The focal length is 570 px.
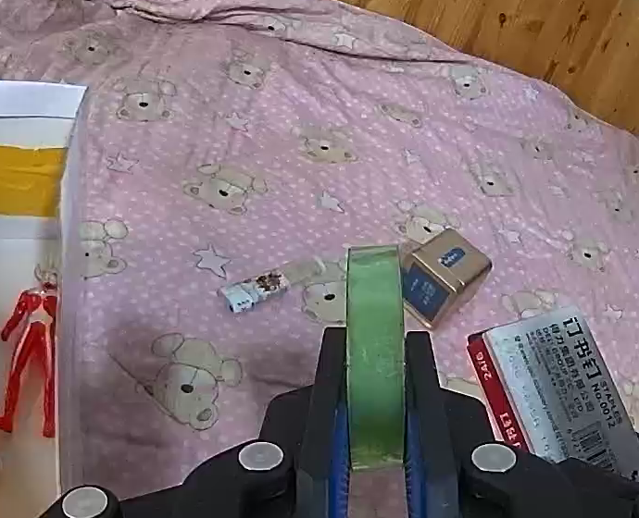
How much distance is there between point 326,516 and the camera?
0.252 feet

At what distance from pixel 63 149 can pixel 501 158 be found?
0.465 metres

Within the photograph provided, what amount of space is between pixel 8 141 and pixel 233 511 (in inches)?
12.18

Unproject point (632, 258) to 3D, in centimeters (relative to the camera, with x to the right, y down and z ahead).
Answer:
(33.1, 0.6, 54.1)

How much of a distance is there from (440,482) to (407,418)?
19mm

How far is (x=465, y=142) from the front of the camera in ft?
2.000

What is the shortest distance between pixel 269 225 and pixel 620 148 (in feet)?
1.822

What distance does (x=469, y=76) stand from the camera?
0.677m

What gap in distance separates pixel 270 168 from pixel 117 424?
27.2 cm

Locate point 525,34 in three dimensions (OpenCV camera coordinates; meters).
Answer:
(0.274, -0.299, 0.685)

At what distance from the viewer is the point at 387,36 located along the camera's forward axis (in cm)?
66.2

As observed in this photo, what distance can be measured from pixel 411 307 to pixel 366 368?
1.048ft

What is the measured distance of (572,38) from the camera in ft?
2.248

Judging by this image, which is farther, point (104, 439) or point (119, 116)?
point (119, 116)

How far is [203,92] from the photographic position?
1.749 feet

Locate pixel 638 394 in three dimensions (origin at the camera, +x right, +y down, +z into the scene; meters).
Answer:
(0.255, 0.117, 0.403)

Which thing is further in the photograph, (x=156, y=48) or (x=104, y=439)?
(x=156, y=48)

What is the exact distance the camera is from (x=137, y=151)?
457mm

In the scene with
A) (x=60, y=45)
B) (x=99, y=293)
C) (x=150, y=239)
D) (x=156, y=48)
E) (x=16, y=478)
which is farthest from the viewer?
(x=156, y=48)

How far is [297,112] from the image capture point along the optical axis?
561 mm

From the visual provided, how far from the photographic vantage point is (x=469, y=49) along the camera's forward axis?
0.702 metres

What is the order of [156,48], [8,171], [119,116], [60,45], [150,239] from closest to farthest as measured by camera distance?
[8,171] → [150,239] → [119,116] → [60,45] → [156,48]

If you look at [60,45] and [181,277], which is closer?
[181,277]
